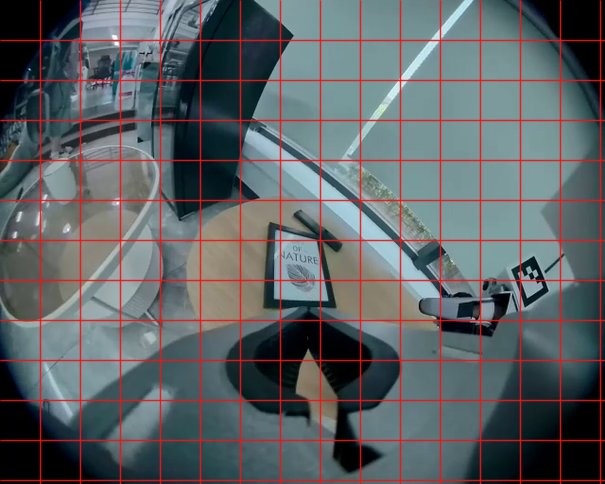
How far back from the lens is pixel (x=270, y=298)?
roughly 26.4 cm
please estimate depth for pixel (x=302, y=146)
roughly 89.7 cm
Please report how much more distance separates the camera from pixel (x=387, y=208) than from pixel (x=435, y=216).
roughly 23.8 cm
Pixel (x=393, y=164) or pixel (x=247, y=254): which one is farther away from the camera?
pixel (x=393, y=164)
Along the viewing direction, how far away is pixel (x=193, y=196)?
roughly 76.1 cm
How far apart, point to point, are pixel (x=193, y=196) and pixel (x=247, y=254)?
roughly 80.2 cm
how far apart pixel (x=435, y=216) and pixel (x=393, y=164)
roughly 39.2 cm
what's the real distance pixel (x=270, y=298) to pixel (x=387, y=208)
roughly 96.7 cm
